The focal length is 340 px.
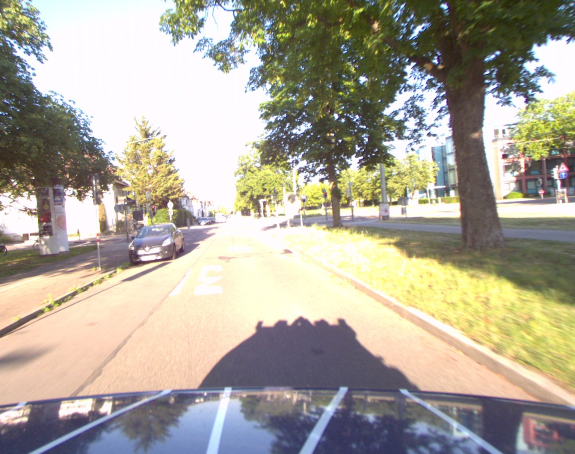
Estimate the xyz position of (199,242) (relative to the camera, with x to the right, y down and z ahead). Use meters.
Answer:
(-5.55, 0.99, 20.51)

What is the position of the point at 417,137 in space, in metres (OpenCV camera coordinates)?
(4.09, -2.95, 12.10)

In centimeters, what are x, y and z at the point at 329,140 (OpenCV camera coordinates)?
(178, -413, 1676)

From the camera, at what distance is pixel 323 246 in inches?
494

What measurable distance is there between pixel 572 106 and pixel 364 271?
68.3 m

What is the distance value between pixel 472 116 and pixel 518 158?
6873cm

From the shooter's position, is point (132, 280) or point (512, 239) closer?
point (132, 280)

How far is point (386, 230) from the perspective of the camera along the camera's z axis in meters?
17.5

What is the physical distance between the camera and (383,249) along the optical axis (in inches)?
445

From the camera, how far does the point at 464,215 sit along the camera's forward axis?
860 cm

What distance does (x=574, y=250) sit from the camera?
8507 millimetres

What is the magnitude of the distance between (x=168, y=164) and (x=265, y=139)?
31.4 meters

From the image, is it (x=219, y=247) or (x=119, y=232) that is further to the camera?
(x=119, y=232)

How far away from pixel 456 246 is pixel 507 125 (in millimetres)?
68798

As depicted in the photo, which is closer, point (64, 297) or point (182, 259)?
point (64, 297)

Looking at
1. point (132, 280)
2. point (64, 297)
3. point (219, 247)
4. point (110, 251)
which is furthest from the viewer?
point (110, 251)

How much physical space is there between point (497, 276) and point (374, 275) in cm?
197

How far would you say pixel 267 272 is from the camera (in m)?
9.74

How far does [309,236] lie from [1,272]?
13.3 meters

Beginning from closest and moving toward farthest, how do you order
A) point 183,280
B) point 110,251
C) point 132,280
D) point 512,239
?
1. point 183,280
2. point 132,280
3. point 512,239
4. point 110,251

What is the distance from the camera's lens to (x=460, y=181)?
8.55 meters

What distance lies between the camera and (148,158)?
46776 millimetres

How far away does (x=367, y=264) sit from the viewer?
9124 mm
